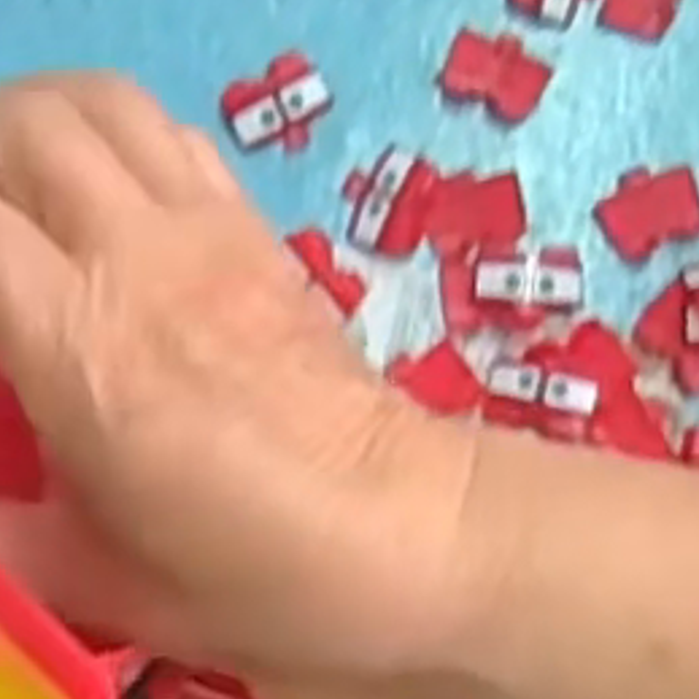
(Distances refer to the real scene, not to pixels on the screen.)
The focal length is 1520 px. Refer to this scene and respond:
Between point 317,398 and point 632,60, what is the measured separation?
31.1cm

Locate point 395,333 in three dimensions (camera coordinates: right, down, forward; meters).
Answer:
(0.016, -0.006, 0.553)

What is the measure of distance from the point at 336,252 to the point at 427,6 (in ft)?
0.331

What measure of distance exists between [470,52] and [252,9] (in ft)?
0.276

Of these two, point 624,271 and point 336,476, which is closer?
point 336,476

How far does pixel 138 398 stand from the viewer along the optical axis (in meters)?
0.277

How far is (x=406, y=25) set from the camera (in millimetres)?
566

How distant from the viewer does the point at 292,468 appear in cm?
28.4

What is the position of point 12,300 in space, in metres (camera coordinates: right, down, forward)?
(-0.061, -0.009, 0.272)

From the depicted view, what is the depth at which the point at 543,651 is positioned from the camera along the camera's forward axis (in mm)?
290

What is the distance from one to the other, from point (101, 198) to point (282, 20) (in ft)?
0.966

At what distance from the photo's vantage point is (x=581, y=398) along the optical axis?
0.540 meters

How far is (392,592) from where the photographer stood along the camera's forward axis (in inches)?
11.29

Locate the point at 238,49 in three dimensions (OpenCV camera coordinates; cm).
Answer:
(-4.2, -11.2, 56.2)

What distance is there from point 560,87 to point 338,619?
1.044 feet

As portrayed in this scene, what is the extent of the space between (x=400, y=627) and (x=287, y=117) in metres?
0.304

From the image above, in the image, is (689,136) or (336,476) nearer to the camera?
(336,476)

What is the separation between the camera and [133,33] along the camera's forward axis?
0.562 m

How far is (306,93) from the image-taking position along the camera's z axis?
21.98 inches

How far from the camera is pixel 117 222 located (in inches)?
11.33
